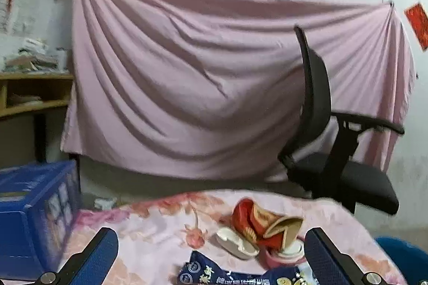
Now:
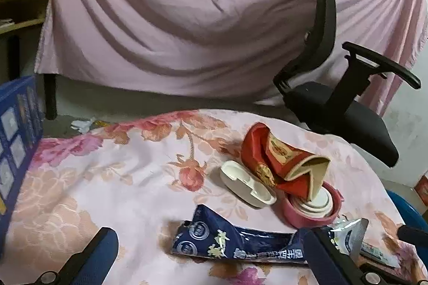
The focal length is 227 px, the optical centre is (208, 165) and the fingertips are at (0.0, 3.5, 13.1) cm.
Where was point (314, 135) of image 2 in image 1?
[301, 201]
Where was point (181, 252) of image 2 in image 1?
[182, 281]
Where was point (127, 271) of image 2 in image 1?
out of view
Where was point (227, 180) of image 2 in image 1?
[221, 240]
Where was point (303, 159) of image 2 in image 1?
[276, 221]
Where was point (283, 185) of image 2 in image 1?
[263, 241]
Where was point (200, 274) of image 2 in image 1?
out of view
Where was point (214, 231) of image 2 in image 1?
[203, 267]
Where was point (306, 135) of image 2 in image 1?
[293, 203]
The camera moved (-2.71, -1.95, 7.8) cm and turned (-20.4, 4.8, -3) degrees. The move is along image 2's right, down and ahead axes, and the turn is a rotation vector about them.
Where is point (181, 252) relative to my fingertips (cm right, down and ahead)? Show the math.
Match in image 1: (182, 281)
Lens distortion: too large to triangulate
Estimated depth: about 13.0 cm
Right of the camera: about -1.6 cm
Down from the camera: about 5.3 cm
Offset = (right, down, depth) - fingertips = (-1.6, 5.3, 13.0) - (0.0, 3.5, 13.1) = (-1.6, 1.8, -0.1) cm
Would closing now pinch that exact spot? maybe
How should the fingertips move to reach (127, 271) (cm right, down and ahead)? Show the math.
Match in image 1: out of view, so can't triangulate
Estimated depth: about 12.3 cm
Right of the camera: about -5.1 cm
Down from the camera: about 6.6 cm
Offset = (right, down, depth) - fingertips = (-5.1, 6.6, 12.3) - (0.0, 3.5, 13.1) = (-5.1, 3.1, -0.8) cm
Would closing now pinch that exact spot? no
